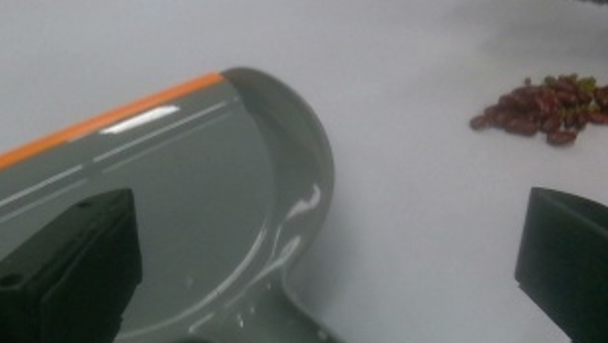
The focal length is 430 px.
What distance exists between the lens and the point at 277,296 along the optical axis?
15.1cm

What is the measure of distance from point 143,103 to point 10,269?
183mm

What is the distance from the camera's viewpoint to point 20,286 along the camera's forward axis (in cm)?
5.5

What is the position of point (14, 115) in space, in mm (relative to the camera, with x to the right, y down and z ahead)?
(-156, -30, 221)

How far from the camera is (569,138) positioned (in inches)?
9.27

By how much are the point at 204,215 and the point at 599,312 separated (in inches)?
5.74

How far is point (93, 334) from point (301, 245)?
11.2 centimetres

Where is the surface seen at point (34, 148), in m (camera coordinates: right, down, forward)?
(-0.129, -0.011, 0.197)

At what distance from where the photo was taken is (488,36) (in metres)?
0.32

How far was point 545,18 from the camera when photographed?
1.124 feet

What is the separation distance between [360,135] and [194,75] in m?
0.11

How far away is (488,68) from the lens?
0.934 feet

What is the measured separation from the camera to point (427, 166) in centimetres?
21.5

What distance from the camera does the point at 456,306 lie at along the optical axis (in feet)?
0.54

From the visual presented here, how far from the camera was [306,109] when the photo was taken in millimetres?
207

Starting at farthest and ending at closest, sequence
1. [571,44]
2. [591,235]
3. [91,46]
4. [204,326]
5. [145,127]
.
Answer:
[571,44] → [91,46] → [145,127] → [204,326] → [591,235]

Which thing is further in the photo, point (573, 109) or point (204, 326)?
point (573, 109)

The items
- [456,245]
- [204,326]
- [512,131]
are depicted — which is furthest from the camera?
[512,131]

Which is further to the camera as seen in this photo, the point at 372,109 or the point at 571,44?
the point at 571,44

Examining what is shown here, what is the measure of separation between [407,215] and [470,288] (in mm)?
40

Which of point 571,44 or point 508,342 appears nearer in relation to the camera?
point 508,342

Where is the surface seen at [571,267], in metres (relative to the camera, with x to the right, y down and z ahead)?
(0.043, 0.015, 0.070)

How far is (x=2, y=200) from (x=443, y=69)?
0.833 feet
